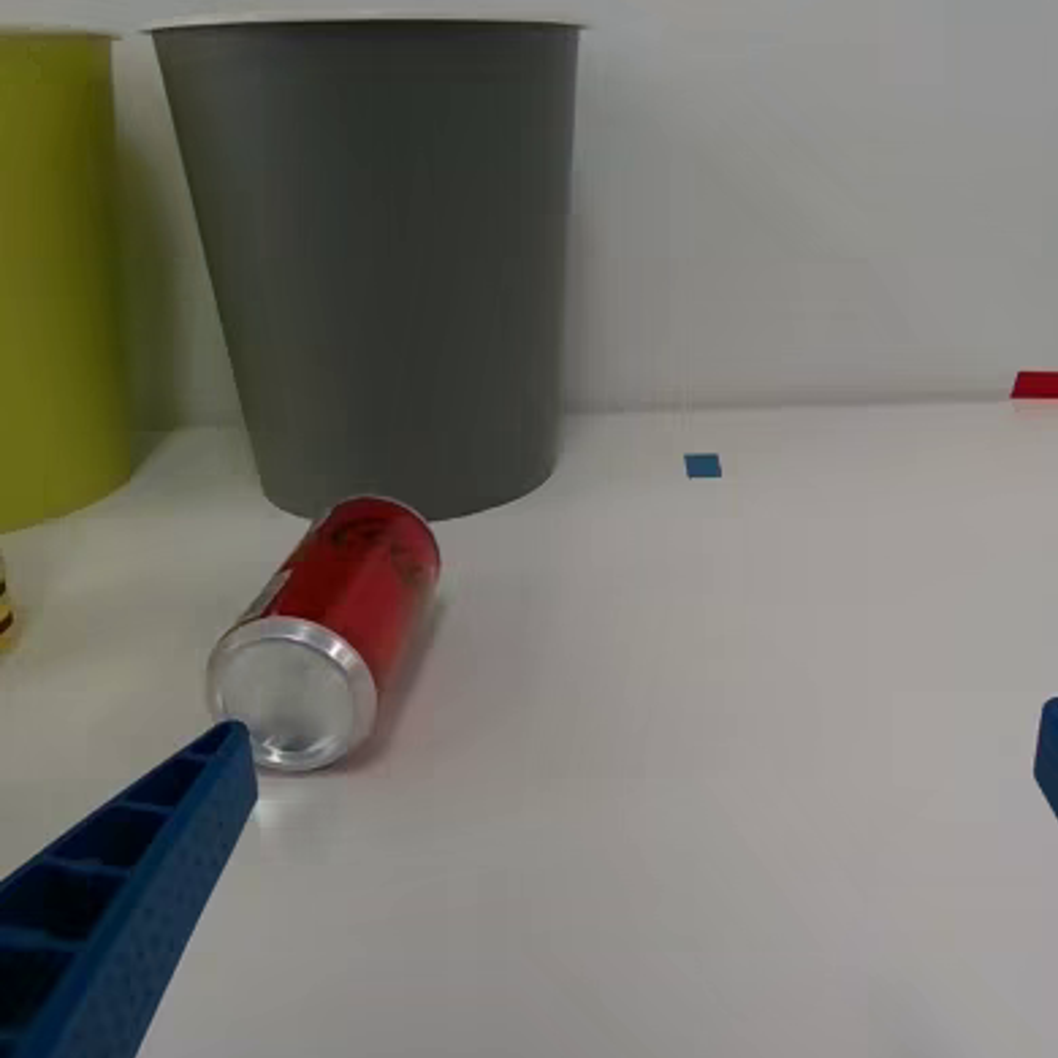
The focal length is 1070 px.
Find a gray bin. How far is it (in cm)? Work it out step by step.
Position in the image: (381, 264)
Edge pixels: (207, 269), (565, 269)
Size in the image = 565 - 207 = 358 px
Physical size ~ 16.9 cm
Depth = focal length * physical size / size in the image = 1070 * 16.9 / 358 = 50.5 cm
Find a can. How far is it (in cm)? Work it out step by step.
Position in the image: (332, 628)
Edge pixels: (269, 584), (395, 687)
Size in the image = sqrt((395 - 269)**2 + (687 - 584)**2) = 163 px
Physical size ~ 5.1 cm
Depth = focal length * physical size / size in the image = 1070 * 5.1 / 163 = 33.5 cm
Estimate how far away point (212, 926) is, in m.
0.270
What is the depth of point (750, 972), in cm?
25.6
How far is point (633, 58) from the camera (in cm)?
62.0
